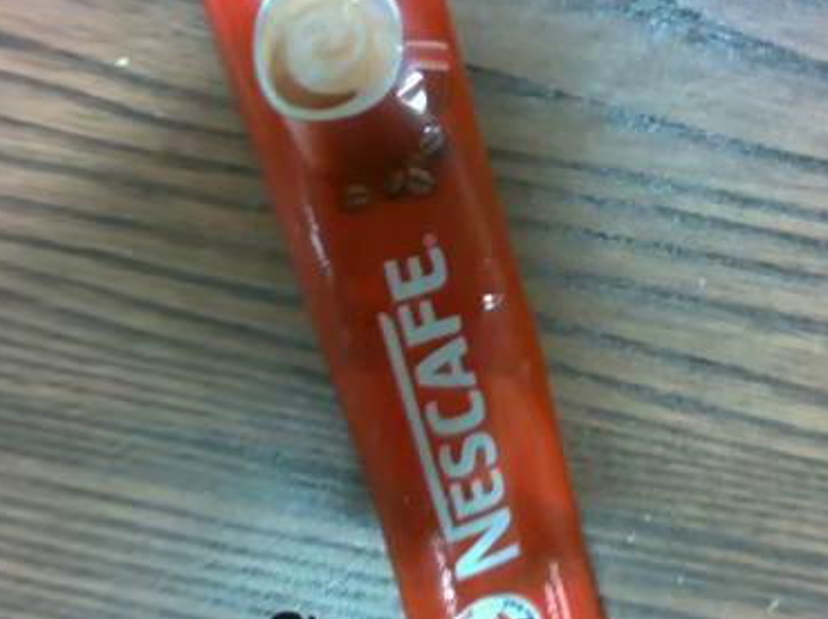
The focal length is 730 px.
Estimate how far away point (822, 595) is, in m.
0.11
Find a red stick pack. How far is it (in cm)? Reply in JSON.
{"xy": [342, 54], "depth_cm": 8.5}
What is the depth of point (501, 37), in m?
0.10
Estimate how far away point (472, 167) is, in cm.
9.2
